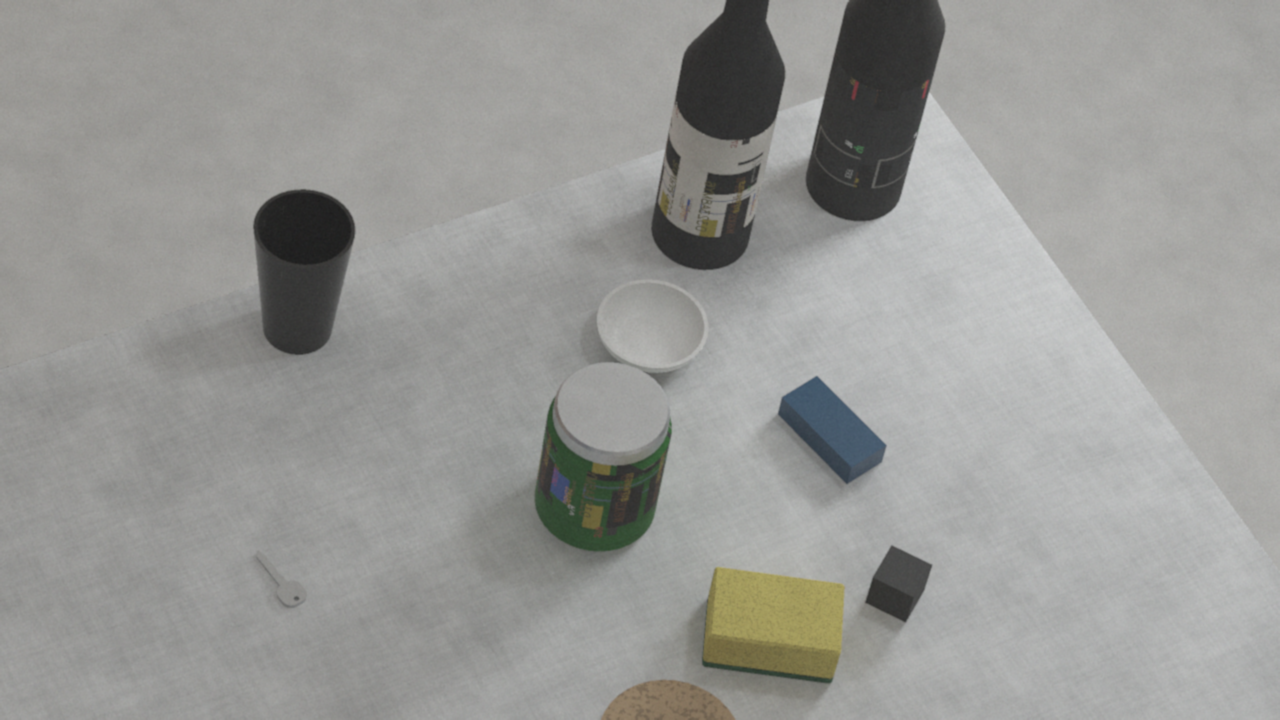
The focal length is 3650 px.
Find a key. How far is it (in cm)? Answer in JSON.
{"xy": [285, 586], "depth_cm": 254.1}
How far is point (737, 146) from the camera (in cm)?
265.2
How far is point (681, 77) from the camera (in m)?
2.64
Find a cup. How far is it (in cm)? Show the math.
Location: (301, 267)
Edges: (276, 347), (313, 190)
Size in the image = sqrt((313 - 276)**2 + (347 - 190)**2) = 161 px
True size ~ 12.3 cm
Depth = focal length * true size / size in the image = 3650 * 12.3 / 161 = 278.9 cm
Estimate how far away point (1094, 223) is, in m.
3.71
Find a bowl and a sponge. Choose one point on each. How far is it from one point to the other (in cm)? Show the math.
Bowl: at (652, 325), depth ~ 272.1 cm
Sponge: at (773, 625), depth ~ 252.5 cm
Difference across the image ~ 22.5 cm
Depth difference = 272.1 - 252.5 = 19.6 cm
Total distance = sqrt(difference across the image**2 + depth difference**2) = sqrt(22.5**2 + 19.6**2) = 29.8 cm
